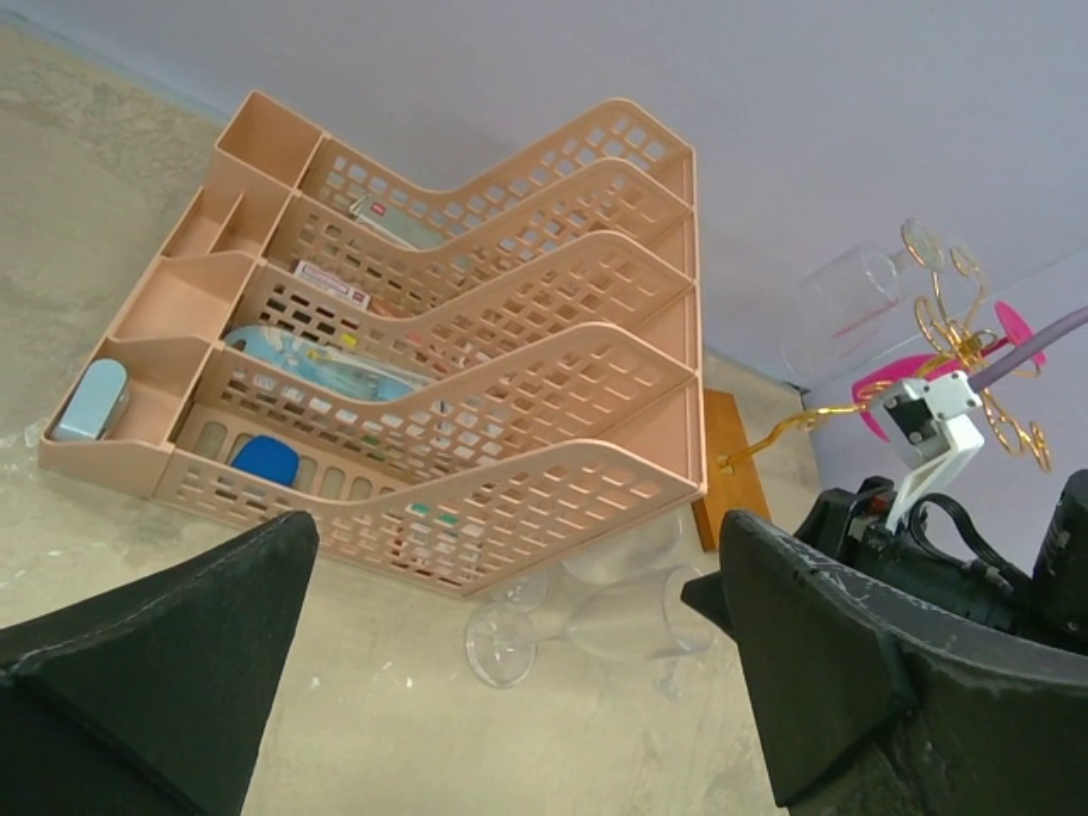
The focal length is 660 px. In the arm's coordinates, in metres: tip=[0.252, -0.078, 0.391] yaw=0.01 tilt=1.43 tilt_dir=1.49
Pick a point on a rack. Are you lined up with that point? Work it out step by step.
Rack: pixel (546, 318)
Going straight down, the gripper lands at: (195, 721)
Gap right in the picture: about 0.142 m
Gap up in the picture: about 0.270 m
Picture right, in the arm's axes = (cos(yaw), sin(yaw)) = (cos(0.01), sin(0.01)) = (1.000, 0.010)
Picture up, in the arm's axes = (-sin(yaw), cos(yaw)) = (-0.010, 1.000)
Move = gap right * picture right + gap up * picture up = 0.142 * (1.000, 0.010) + 0.270 * (-0.010, 1.000) = (0.139, 0.271) m
Target = tip + move = (0.252, -0.078) + (0.139, 0.271) = (0.391, 0.193) m
Distance to move = sqrt(0.139^2 + 0.271^2) = 0.305 m
Lined up (within 0.02 m)? 0.305 >= 0.02, so no
